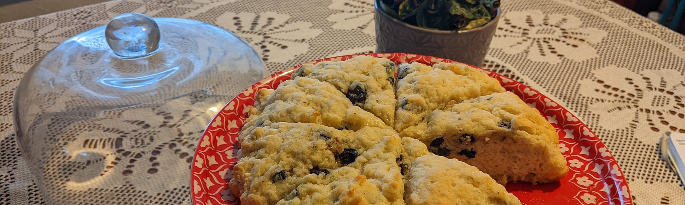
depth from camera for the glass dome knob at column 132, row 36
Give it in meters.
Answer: The camera is 0.37m from the glass dome knob at column 132, row 36.
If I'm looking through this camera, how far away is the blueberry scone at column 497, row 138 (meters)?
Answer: The camera is 0.30m from the blueberry scone at column 497, row 138.
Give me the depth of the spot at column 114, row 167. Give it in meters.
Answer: That's 0.35m.
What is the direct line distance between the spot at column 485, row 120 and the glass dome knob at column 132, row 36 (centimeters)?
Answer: Approximately 26cm.
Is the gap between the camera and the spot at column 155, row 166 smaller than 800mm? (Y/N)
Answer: Y
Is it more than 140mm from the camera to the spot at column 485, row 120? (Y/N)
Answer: Y
